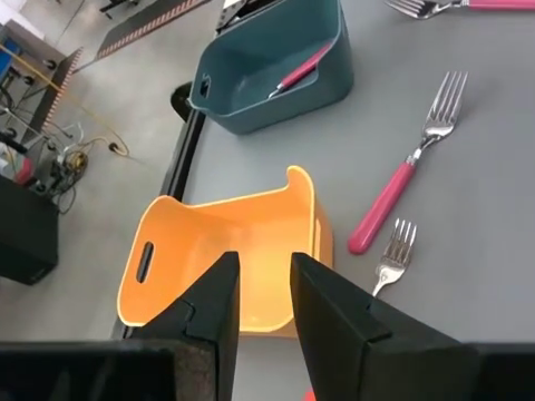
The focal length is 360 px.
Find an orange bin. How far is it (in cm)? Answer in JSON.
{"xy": [268, 224], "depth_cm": 39.4}
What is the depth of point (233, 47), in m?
0.524
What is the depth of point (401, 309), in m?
0.284
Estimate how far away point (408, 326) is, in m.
0.063
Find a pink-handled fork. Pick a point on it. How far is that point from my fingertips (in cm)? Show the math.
Where the fingertips would meet: at (266, 266), depth ≈ 11.0 cm
Pink-handled fork: at (441, 120), depth ≈ 33.8 cm
Ahead = object depth - fingertip depth = 33.8 - 11.0 = 22.8 cm
Right of the fingertips ≈ 18.7 cm
Down from the fingertips ≈ -9.7 cm
Straight-line distance = √(ahead² + right² + down²) = √(22.8² + 18.7² + (-9.7)²) = 31.0 cm
